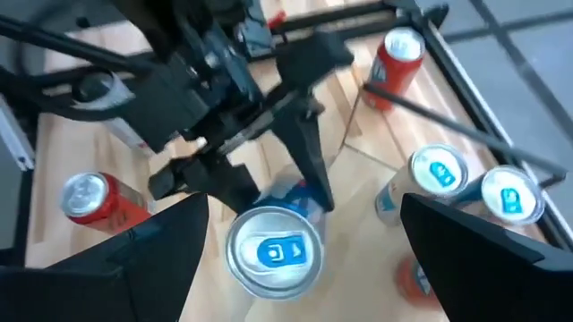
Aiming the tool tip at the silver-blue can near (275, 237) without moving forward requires 0.6 inches left and 1.3 inches down.
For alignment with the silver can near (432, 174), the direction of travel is right.
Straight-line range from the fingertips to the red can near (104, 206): 12.1 inches.
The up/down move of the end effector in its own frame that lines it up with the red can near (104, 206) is 4.3 inches down.
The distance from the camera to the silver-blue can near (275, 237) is 5.8 inches.
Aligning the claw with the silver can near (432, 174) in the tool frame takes 4.9 inches right and 2.0 inches down.
